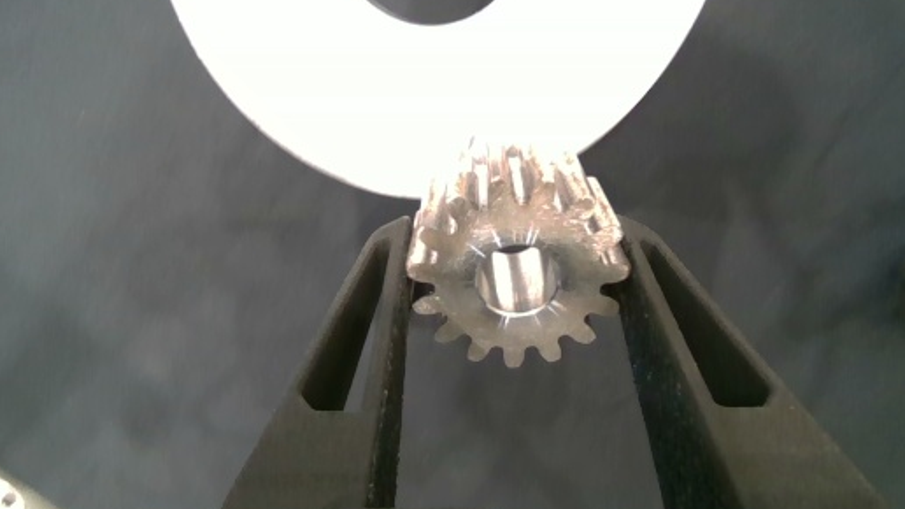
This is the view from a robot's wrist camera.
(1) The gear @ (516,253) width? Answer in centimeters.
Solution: Roughly 4.0 centimeters.
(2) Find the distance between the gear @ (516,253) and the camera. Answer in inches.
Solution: The depth is 4.3 inches.
